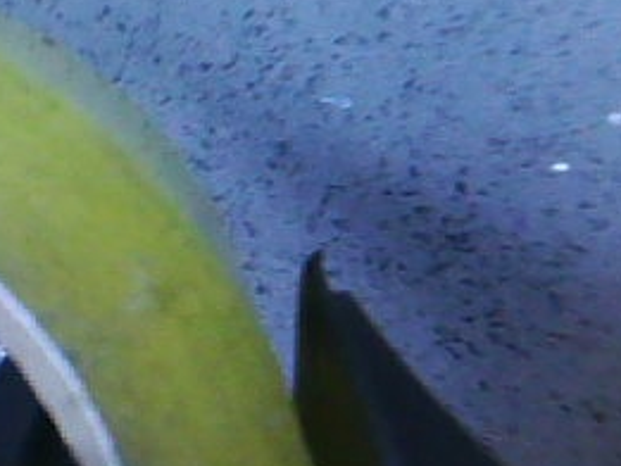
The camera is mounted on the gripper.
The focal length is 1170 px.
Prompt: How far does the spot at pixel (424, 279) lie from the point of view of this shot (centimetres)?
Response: roughly 28 centimetres

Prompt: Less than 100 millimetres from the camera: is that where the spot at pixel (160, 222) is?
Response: yes

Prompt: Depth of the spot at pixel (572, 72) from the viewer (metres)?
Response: roughly 0.28 metres

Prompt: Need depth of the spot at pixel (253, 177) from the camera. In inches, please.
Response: roughly 11 inches

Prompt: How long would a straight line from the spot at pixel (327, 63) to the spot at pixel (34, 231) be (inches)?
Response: roughly 8 inches

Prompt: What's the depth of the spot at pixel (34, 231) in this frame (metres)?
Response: roughly 0.08 metres

